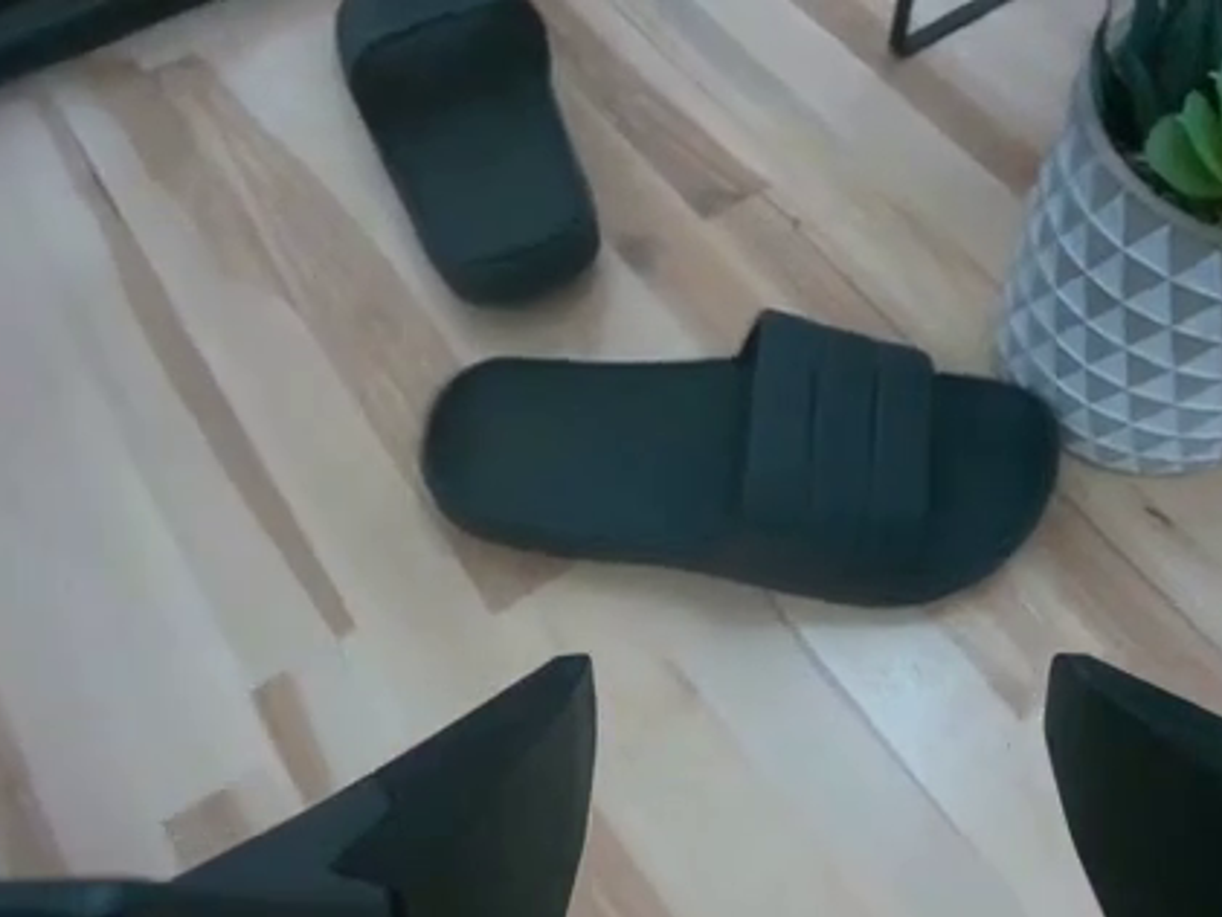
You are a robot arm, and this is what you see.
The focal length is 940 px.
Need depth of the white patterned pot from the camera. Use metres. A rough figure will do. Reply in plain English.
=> 0.31 metres or so.
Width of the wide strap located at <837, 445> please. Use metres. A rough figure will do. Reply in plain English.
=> Somewhere near 0.07 metres.
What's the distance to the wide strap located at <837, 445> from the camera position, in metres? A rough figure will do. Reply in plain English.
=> Close to 0.32 metres.
